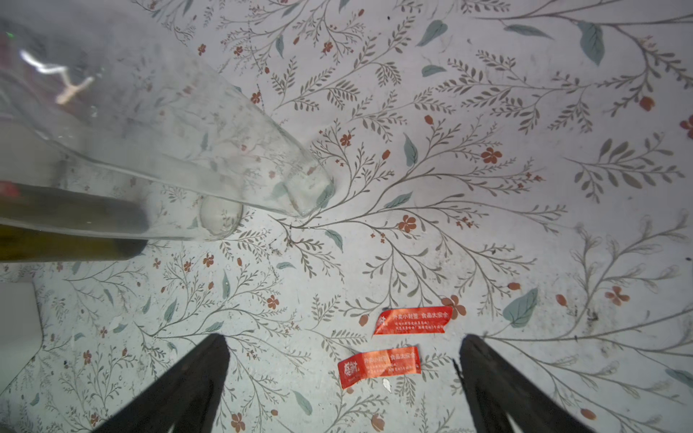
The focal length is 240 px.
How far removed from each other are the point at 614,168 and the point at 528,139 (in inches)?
2.37

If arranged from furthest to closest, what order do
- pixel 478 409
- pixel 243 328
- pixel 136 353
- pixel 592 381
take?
pixel 136 353 → pixel 243 328 → pixel 592 381 → pixel 478 409

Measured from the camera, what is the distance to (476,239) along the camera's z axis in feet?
0.689

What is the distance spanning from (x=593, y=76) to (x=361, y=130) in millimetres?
197

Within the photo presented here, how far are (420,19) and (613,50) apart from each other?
0.165 meters

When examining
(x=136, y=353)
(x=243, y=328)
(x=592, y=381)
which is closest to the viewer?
(x=592, y=381)

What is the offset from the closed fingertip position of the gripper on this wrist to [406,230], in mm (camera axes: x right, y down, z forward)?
(59, -34, 136)

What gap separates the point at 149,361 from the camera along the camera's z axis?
0.315m

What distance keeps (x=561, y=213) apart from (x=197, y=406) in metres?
0.257

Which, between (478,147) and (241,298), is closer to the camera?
(478,147)

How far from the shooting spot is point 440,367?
0.206 meters

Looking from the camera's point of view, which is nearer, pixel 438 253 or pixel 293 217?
pixel 438 253

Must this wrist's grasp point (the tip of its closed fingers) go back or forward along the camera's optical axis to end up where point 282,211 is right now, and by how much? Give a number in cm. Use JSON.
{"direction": "forward", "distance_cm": 13.0}

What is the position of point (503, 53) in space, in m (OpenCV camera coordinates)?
(0.149, -0.137, 0.224)

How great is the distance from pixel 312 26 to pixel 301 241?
0.819ft

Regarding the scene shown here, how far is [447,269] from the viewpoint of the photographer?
0.703 ft

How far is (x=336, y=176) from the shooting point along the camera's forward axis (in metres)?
0.263

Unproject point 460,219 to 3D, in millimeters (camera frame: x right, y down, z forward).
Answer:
(105, 7, 217)

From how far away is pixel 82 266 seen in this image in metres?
0.392

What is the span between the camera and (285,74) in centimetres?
30.7

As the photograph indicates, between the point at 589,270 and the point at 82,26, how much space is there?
31.2cm

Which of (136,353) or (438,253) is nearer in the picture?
(438,253)

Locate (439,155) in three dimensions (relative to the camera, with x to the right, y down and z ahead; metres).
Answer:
(0.091, -0.050, 0.230)

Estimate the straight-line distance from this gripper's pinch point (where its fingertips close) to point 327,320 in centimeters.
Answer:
15.8

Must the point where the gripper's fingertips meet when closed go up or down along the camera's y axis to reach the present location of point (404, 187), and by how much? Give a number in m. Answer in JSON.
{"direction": "up", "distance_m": 0.073}

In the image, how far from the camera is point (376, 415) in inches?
8.53

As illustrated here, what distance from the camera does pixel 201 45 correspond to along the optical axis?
0.371m
